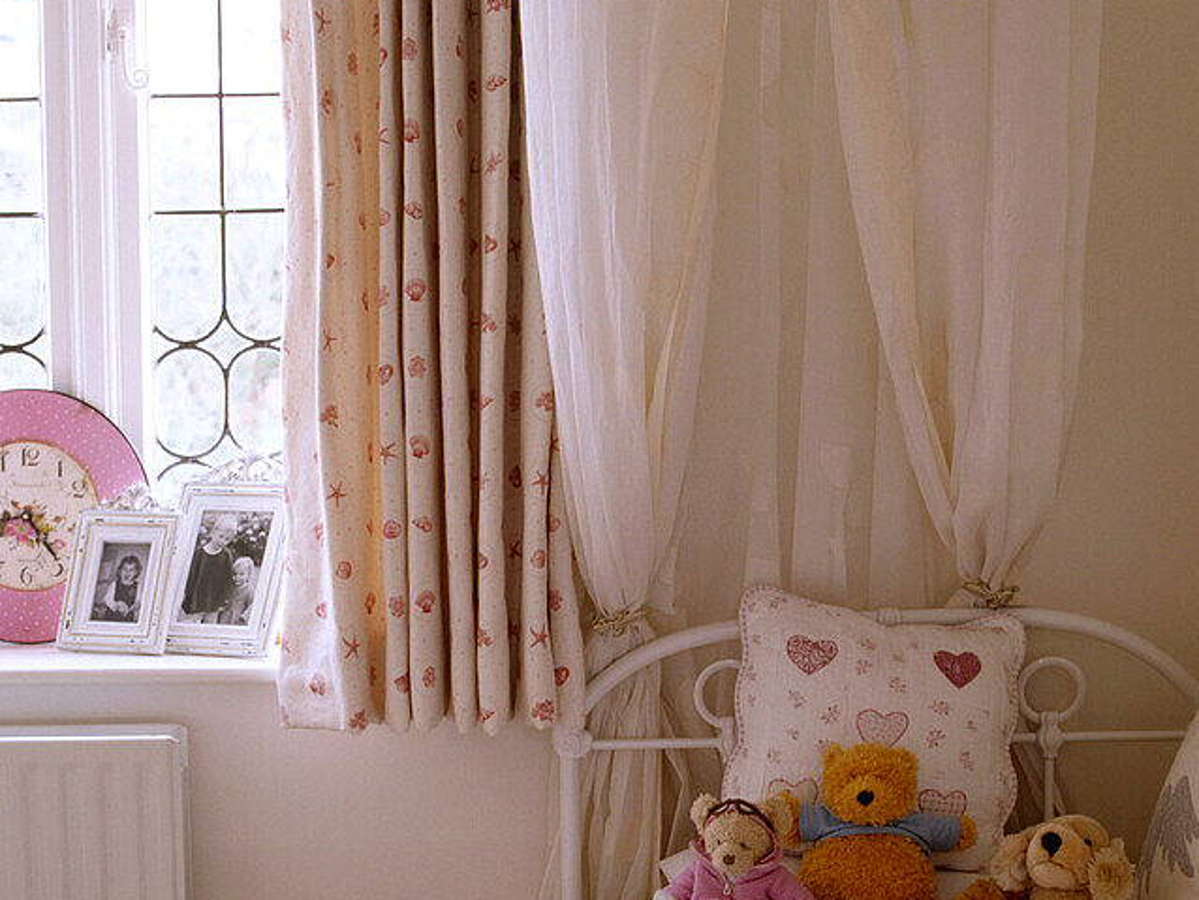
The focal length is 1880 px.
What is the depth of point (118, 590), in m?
2.74
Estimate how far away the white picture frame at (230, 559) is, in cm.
273.4
